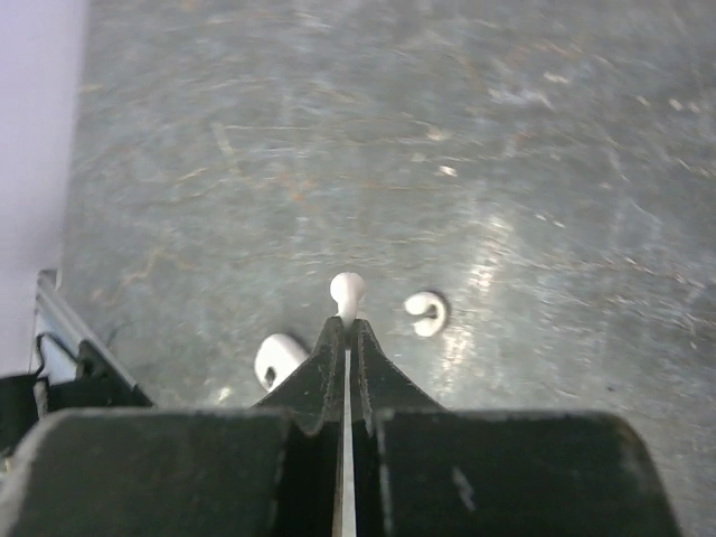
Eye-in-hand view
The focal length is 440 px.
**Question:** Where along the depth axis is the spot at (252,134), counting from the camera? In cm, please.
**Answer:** 38.7 cm

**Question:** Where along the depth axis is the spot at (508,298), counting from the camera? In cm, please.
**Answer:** 25.3 cm

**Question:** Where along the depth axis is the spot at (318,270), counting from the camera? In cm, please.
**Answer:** 34.3 cm

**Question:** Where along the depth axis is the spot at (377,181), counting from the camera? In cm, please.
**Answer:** 30.6 cm

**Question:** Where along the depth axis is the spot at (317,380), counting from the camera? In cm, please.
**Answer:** 9.3 cm

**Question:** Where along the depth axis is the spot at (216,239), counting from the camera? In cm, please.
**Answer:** 42.5 cm

